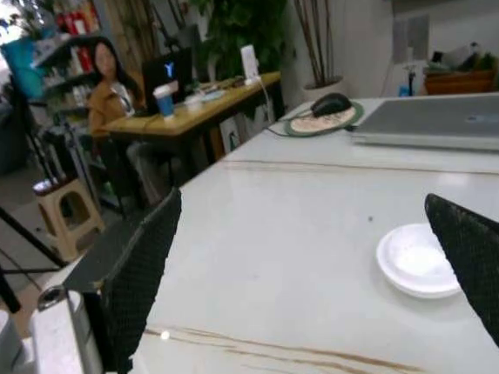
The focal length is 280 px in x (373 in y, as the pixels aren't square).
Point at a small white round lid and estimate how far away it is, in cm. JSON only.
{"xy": [418, 261], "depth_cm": 31.9}
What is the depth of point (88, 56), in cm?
241.5
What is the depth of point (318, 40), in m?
2.39
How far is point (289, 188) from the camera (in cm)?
52.6
